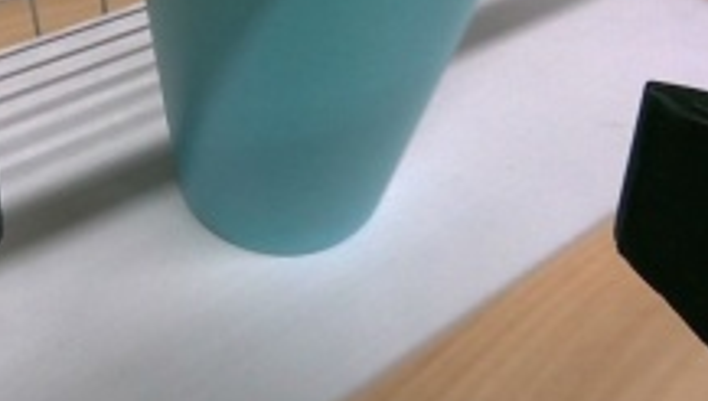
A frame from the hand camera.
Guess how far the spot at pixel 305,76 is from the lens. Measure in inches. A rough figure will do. About 5 inches.
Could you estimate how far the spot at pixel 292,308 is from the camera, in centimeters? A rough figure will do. Maybe 20 centimeters.
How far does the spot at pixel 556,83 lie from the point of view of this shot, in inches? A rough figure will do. Depth: 11 inches.
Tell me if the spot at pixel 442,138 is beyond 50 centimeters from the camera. No.
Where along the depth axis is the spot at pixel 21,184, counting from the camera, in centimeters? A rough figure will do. Estimated at 20 centimeters.
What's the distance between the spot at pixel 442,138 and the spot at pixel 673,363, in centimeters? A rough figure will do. Close to 9 centimeters.
